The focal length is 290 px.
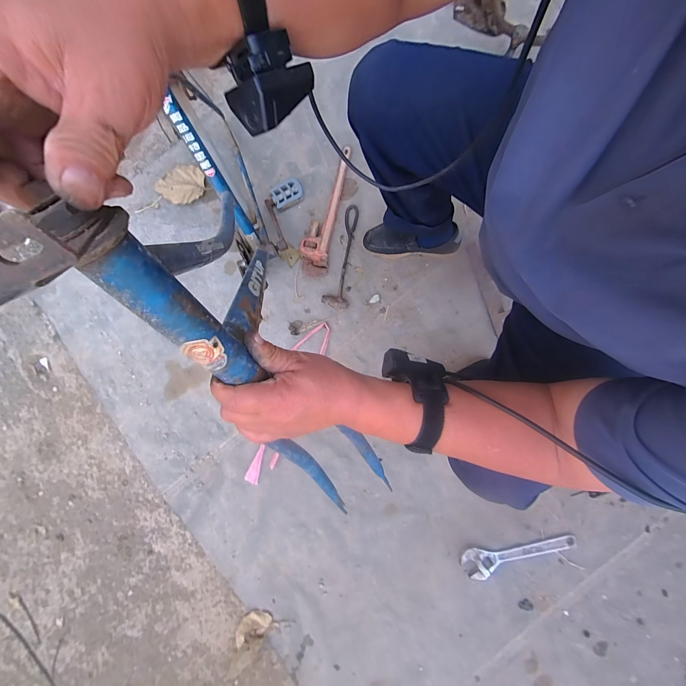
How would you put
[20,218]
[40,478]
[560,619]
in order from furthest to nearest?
1. [40,478]
2. [560,619]
3. [20,218]

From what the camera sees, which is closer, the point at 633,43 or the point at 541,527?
the point at 633,43

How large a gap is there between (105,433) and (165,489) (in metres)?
0.231

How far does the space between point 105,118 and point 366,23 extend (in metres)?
0.216

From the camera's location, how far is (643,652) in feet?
2.346

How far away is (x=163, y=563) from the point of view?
30.33 inches

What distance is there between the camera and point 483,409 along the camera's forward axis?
11.00 inches

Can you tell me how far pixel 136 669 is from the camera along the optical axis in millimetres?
720

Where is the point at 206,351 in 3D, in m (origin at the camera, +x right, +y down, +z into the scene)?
(-0.102, 0.007, 0.219)

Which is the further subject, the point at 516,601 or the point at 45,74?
the point at 516,601

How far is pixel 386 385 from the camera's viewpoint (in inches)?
11.65

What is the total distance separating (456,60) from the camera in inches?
15.53

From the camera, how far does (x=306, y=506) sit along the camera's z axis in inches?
30.34

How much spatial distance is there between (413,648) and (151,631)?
66.1 centimetres

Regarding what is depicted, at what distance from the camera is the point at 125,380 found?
0.869m

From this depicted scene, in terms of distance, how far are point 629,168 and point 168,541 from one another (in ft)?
3.533

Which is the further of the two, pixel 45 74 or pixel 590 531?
pixel 590 531

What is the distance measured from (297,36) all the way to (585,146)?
0.212m

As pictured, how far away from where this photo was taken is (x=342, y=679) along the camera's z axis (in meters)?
0.703

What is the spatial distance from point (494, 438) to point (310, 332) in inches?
23.65

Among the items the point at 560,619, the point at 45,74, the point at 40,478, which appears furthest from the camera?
the point at 40,478

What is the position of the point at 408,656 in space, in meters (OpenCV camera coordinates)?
(0.161, 0.771, 0.721)

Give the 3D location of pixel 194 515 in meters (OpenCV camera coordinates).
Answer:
(-0.398, 0.462, 0.785)
